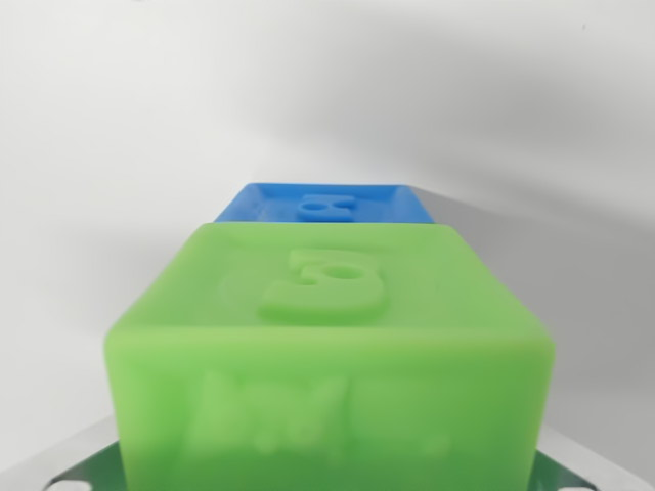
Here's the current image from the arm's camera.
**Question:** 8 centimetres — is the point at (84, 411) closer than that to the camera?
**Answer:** nope

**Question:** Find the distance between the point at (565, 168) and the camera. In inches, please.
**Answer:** 6.5 inches

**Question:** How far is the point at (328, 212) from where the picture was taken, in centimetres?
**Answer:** 14.3 centimetres

